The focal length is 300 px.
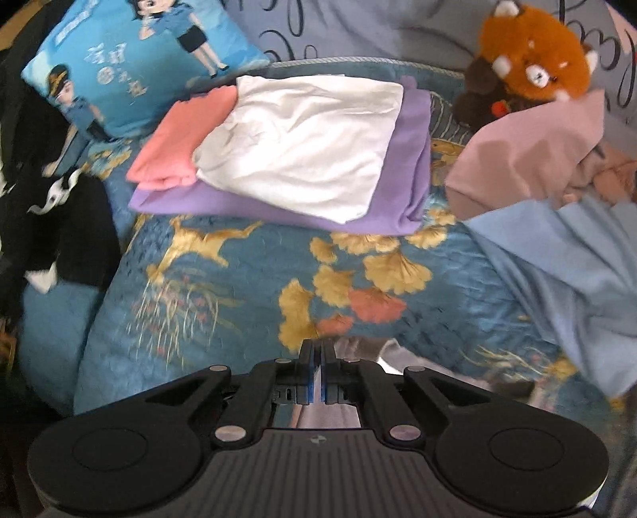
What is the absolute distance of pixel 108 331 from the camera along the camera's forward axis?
0.990 ft

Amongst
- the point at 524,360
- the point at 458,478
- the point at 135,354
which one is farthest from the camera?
the point at 135,354

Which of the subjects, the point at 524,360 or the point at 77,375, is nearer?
the point at 524,360

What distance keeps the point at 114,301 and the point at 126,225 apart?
13.4 cm

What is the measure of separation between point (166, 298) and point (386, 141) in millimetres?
294

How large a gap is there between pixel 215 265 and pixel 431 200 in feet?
0.791

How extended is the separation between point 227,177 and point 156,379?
0.227 metres

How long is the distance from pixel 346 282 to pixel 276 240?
3.30 inches

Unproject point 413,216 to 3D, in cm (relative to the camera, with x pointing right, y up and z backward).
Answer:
(9.3, 6.0, -27.8)

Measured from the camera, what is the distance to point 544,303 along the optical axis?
0.720 feet

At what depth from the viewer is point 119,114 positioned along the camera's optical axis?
0.378m

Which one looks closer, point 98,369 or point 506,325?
point 506,325

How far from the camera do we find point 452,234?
278 millimetres

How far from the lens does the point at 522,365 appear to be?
0.729 feet

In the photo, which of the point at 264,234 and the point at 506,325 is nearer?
the point at 506,325

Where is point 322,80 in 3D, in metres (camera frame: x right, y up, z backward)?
(0.003, 0.245, -0.310)

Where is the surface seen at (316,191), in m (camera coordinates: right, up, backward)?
(-0.003, 0.082, -0.273)

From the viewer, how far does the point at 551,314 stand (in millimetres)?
213

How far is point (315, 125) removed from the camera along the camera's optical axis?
0.282 meters

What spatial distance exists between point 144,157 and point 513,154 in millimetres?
465

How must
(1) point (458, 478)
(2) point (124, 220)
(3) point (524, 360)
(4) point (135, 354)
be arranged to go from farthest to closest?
(2) point (124, 220)
(4) point (135, 354)
(3) point (524, 360)
(1) point (458, 478)

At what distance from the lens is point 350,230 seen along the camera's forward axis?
28.0 centimetres

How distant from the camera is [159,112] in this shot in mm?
415
